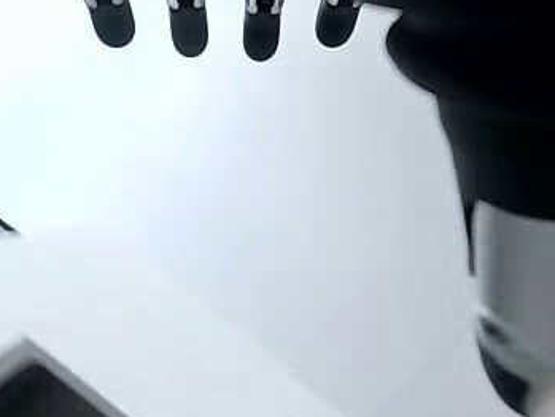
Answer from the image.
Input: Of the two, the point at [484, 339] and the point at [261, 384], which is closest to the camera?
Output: point at [484, 339]
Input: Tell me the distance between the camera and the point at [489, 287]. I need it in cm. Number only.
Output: 11.1
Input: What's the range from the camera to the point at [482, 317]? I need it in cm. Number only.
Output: 12.4
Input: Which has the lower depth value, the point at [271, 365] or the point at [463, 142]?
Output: point at [463, 142]
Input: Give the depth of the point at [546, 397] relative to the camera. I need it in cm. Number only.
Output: 13.4
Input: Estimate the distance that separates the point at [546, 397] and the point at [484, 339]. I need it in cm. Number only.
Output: 2.3
